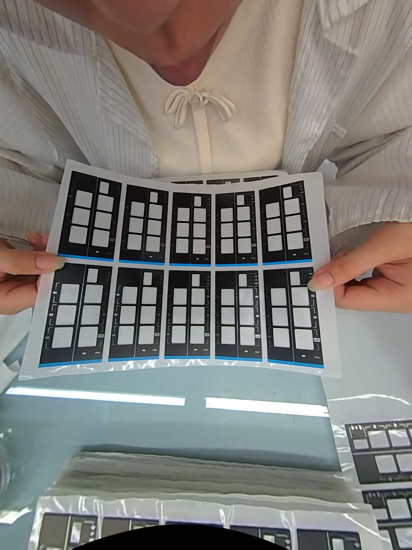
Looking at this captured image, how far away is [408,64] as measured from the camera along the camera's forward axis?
0.525 ft

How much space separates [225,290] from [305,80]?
0.21 meters

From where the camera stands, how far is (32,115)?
0.19 meters

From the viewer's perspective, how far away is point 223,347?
0.18m

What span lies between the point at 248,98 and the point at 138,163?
0.14 metres

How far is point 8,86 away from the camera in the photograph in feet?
0.56

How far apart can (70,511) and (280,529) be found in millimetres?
170

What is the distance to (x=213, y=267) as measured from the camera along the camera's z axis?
0.639 ft

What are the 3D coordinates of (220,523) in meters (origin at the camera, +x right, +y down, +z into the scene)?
(0.011, 0.197, 0.138)

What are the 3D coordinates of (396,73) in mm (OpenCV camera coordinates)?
(183, -193, 167)

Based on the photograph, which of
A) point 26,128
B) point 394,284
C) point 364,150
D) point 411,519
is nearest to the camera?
point 394,284

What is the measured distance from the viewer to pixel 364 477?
0.534 ft

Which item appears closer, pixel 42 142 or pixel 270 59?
pixel 270 59

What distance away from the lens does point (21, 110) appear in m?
0.18

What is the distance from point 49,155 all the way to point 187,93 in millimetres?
199

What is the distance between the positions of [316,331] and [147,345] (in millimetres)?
161

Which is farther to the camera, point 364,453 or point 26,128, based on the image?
point 26,128

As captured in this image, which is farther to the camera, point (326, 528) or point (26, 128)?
point (26, 128)

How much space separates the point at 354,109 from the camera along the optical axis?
204 mm

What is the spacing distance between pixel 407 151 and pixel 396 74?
7.3cm

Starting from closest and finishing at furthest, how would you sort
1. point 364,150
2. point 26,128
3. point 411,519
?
point 411,519 → point 26,128 → point 364,150

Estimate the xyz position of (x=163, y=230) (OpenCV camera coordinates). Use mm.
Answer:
(-48, -50, 198)

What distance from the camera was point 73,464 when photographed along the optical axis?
6.77 inches
